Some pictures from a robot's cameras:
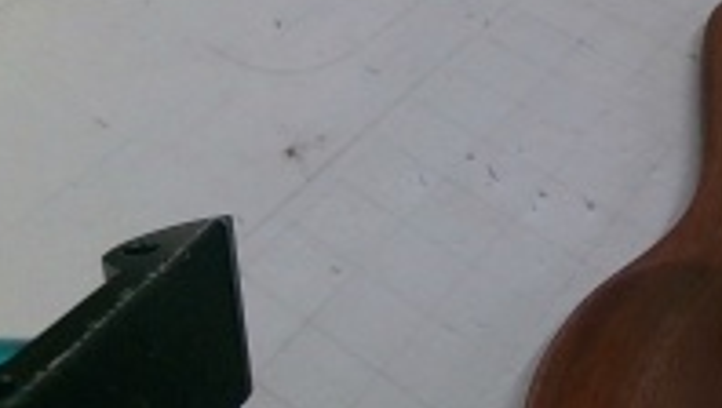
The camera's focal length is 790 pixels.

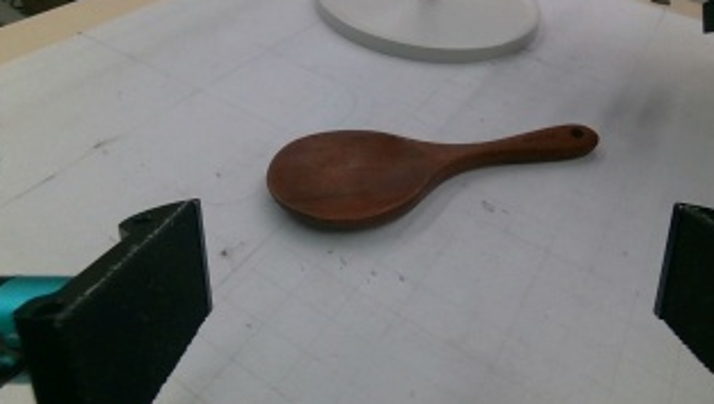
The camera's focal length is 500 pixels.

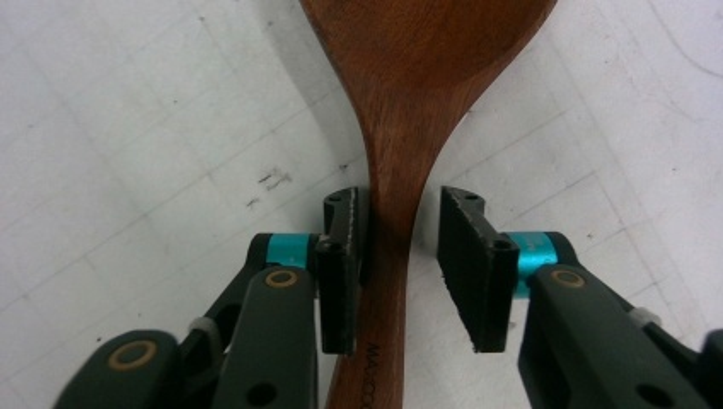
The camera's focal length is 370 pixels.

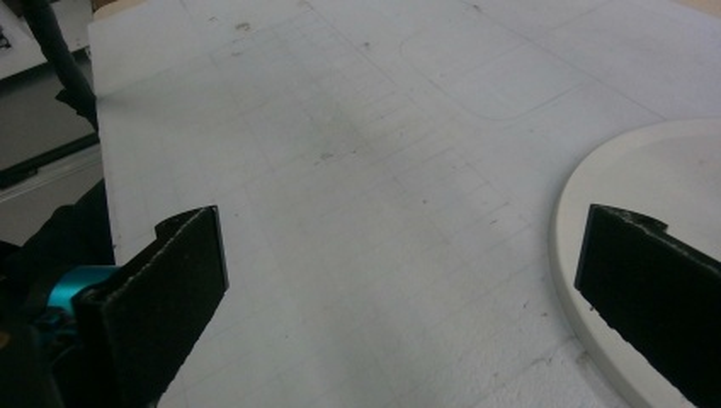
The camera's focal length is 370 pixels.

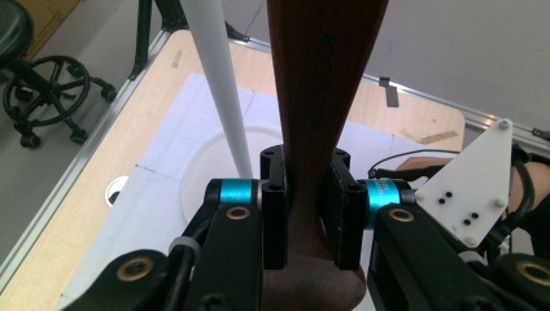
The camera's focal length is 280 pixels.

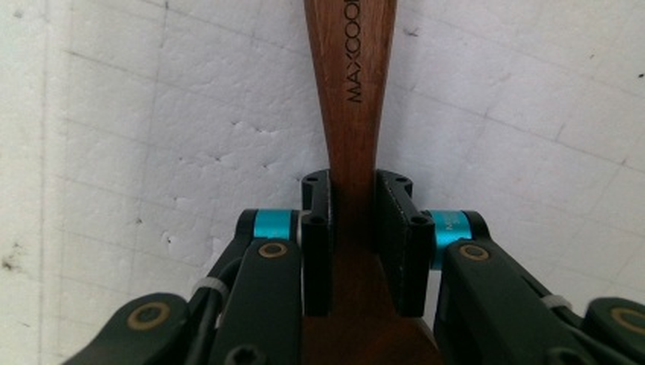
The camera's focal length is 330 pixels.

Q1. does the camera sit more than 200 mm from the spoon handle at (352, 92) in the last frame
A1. nope

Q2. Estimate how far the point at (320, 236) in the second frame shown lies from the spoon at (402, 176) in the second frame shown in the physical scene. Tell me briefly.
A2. The distance is about 57 mm.

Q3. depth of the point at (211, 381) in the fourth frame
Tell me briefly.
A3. Its depth is about 194 mm.

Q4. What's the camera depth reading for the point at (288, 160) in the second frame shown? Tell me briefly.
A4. Roughly 278 mm from the viewpoint.

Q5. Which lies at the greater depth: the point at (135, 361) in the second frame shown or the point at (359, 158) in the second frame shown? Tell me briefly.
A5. I'd go with the point at (359, 158) in the second frame shown.

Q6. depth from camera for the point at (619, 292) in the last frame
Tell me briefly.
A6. The camera is 122 mm from the point at (619, 292) in the last frame.

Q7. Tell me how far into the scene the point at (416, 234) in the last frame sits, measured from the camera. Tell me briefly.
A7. Looks like 70 mm.

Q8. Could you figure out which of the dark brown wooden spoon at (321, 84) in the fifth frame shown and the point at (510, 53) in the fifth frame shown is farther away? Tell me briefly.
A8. Looks like the point at (510, 53) in the fifth frame shown.

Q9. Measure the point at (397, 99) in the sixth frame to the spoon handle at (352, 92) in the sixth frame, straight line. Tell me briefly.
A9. 25 mm or so.

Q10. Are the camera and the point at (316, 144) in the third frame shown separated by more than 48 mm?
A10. yep

